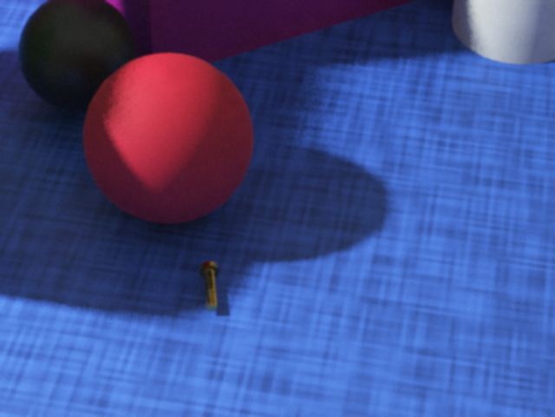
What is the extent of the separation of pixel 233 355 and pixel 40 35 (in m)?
0.165

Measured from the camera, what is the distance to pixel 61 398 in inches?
19.67

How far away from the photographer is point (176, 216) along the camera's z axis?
539 mm

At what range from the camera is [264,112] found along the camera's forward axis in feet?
2.020

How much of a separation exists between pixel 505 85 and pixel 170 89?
0.180 meters

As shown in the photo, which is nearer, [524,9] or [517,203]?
[517,203]

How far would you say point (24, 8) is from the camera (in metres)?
0.669

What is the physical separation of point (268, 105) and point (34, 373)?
17.5 centimetres

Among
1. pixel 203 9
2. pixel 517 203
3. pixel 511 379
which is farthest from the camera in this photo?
pixel 203 9

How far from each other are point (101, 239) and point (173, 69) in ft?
0.253

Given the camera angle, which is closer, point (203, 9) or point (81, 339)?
point (81, 339)

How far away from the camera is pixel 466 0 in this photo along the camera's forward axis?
63.9 cm

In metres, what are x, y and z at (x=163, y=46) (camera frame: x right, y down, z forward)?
(-0.051, -0.072, 0.621)

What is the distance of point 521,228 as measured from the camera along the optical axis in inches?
22.24

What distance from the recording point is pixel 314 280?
21.38 inches

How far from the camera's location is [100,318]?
0.527m

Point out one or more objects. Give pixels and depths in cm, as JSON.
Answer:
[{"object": "ball", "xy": [168, 138], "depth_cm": 51.8}]

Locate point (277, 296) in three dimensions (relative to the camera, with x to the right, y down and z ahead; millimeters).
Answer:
(0, 34, 536)
